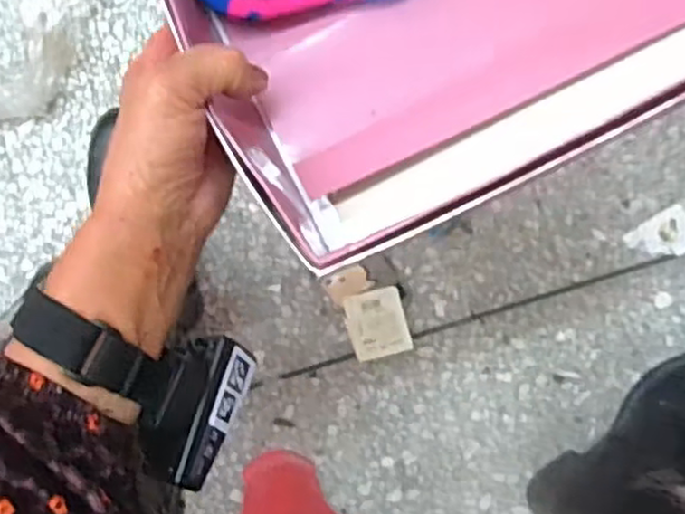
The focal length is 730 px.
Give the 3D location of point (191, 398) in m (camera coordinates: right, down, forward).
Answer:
(-0.069, 0.063, 0.322)

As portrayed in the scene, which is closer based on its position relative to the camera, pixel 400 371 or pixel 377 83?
pixel 377 83

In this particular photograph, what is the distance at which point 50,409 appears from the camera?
0.28m

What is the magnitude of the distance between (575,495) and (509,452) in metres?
0.09

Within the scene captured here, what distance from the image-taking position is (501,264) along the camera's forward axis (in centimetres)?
86.5

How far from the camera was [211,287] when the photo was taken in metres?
0.81

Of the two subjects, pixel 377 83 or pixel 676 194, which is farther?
pixel 676 194

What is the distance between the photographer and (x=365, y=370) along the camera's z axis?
0.85 m

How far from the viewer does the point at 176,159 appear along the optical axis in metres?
0.30

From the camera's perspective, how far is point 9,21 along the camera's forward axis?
0.77 m

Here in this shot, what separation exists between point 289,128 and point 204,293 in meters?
0.48

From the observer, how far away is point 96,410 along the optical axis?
296 millimetres

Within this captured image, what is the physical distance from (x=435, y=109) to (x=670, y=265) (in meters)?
0.61

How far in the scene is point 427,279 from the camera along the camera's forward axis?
85.7 cm

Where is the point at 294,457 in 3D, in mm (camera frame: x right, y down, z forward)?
(-60, 222, 829)

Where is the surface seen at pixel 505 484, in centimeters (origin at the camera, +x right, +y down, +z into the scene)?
(16.9, 25.0, 88.1)

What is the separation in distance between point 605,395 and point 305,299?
342 millimetres

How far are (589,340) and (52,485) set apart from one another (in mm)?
713

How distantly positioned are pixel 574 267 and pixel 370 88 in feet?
1.87

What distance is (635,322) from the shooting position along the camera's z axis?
889mm

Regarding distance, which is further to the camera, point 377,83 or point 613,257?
point 613,257
